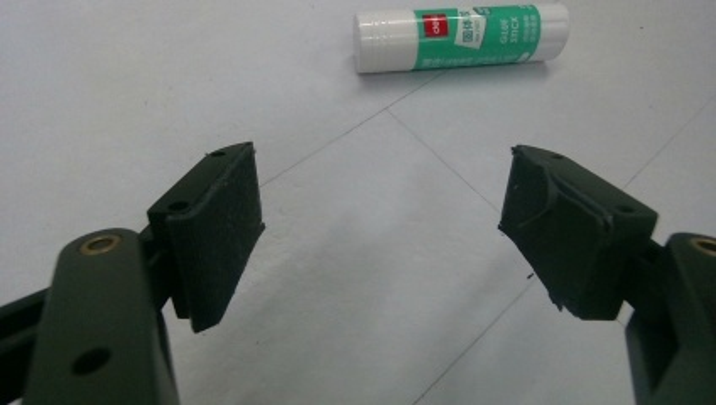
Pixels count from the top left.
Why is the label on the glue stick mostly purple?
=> The label isn't mostly purple; it is mostly green.
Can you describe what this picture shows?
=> An open black two-finger gripper is over a pale surface marked with thin lines, with a white and green glue stick lying beyond it.
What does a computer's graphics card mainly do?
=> A graphics card mainly creates the images that are shown on the screen.
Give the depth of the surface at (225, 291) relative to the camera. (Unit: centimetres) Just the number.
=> 8.6
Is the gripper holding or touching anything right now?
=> No, nothing.
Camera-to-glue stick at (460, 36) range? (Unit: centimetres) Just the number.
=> 15.9
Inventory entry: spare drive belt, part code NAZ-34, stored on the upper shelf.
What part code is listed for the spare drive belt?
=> The part code listed for the spare drive belt is NAZ-34.
